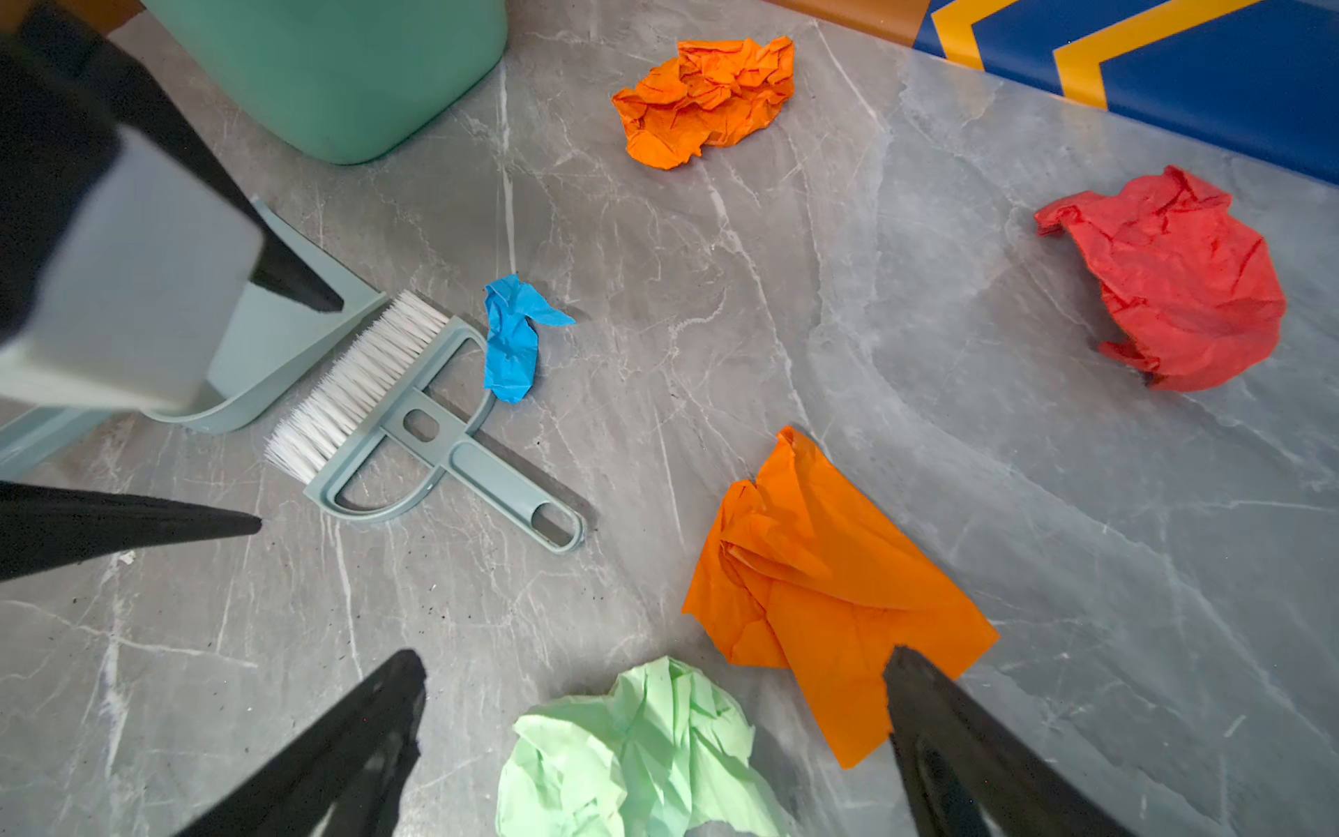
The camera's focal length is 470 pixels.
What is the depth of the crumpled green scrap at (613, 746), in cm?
16.6
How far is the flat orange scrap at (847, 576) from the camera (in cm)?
19.3
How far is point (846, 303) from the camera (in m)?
0.254
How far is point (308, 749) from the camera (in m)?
0.069
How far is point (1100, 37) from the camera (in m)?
0.300
